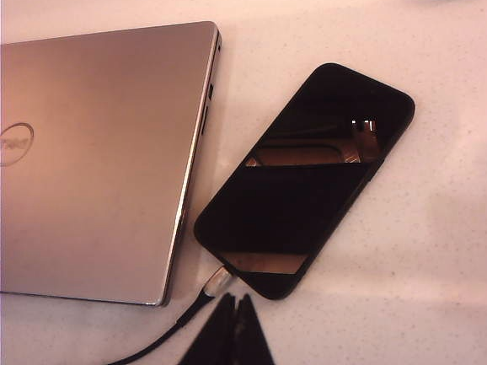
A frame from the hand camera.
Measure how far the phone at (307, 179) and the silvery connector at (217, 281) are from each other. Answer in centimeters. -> About 8.7cm.
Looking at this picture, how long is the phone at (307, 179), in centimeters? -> That's around 16.4cm.
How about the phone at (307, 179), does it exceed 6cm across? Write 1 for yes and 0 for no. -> 1
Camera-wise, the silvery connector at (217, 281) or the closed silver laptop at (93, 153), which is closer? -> Should be the silvery connector.
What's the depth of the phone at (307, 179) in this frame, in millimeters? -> That's 255mm.
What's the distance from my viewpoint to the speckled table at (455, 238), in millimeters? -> About 228mm from the camera.
